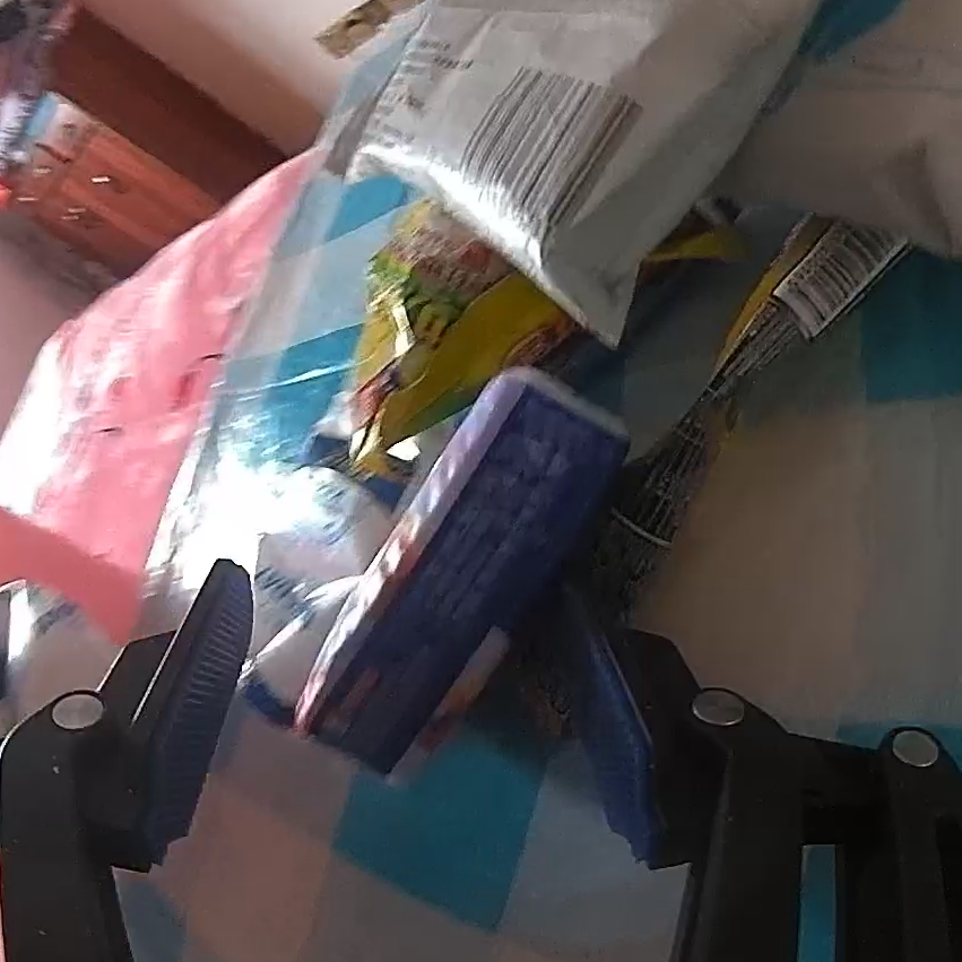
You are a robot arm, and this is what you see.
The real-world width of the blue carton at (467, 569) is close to 2.7cm.
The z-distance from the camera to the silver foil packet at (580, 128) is 12.2cm.
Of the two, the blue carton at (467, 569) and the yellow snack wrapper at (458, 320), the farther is the yellow snack wrapper.
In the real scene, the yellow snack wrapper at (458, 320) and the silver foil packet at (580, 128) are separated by 5.7cm, point to point.
